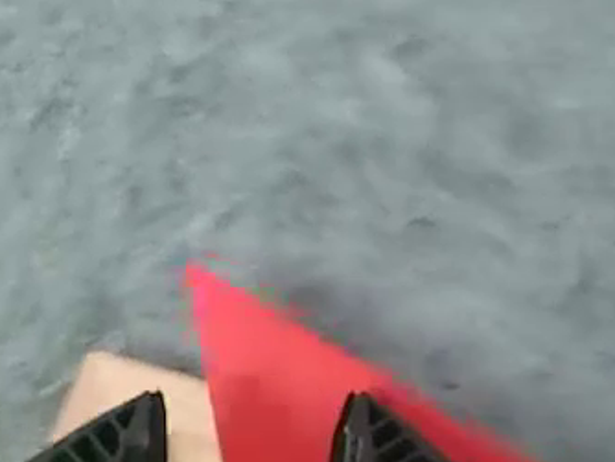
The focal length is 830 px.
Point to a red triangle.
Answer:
(284, 416)

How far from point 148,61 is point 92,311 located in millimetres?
58

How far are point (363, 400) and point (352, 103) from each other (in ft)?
0.235

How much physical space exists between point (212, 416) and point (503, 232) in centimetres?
6.2

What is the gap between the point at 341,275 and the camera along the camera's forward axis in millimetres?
159

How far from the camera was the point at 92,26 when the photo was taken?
0.192 metres

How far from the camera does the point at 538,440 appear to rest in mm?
143

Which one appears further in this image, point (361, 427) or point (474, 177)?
point (474, 177)

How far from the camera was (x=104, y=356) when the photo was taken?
0.151m

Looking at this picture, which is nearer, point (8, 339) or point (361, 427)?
point (361, 427)

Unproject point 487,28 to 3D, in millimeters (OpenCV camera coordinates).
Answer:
(34, -39, 173)

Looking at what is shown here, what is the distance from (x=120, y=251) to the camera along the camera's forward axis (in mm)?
169

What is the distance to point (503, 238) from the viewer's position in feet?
0.513

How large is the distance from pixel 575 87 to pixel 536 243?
3.2 centimetres

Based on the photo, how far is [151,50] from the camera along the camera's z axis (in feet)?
0.611

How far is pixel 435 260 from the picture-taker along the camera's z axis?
0.157m

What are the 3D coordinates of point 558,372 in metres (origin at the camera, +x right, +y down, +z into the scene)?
(0.042, 0.024, 0.146)
